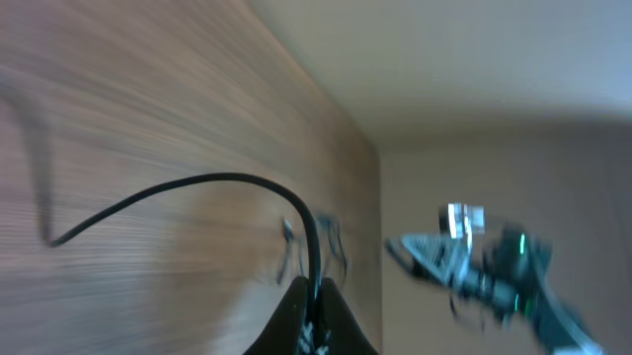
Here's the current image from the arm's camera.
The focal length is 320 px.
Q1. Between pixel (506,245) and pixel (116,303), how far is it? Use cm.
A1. A string stretched from pixel (116,303) to pixel (506,245) would measure 51.9 cm.

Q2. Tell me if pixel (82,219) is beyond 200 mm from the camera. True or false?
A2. True.

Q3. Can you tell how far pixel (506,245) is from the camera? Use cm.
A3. The range from the camera to pixel (506,245) is 49.6 cm.

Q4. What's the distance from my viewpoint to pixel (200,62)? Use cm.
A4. Pixel (200,62) appears at a camera distance of 37.9 cm.

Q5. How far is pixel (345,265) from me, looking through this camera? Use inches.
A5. Seen from the camera, pixel (345,265) lies at a depth of 30.1 in.

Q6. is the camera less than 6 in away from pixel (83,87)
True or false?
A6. False.

